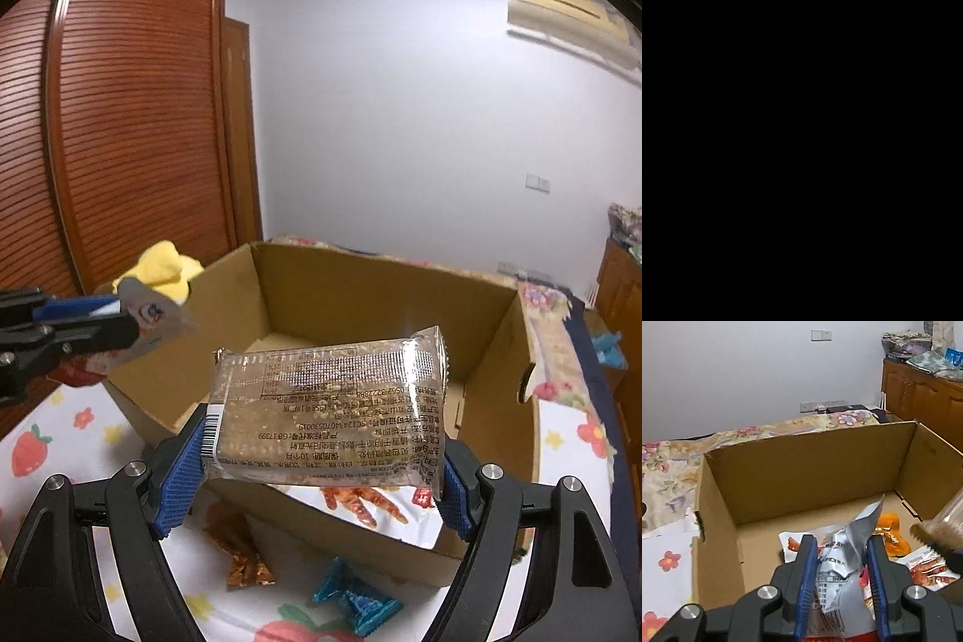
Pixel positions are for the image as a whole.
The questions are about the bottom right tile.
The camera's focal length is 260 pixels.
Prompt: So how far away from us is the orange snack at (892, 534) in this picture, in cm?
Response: In camera coordinates, the orange snack at (892, 534) has a depth of 31.9 cm.

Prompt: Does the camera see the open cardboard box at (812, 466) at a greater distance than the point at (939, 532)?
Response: yes

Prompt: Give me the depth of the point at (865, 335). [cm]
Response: From the lens, the point at (865, 335) is about 186.0 cm away.

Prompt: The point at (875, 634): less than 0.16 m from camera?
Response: yes

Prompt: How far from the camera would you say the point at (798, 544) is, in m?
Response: In this image, the depth of the point at (798, 544) is roughly 0.308 m.

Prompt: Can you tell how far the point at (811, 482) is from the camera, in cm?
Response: The range from the camera to the point at (811, 482) is 36.0 cm.

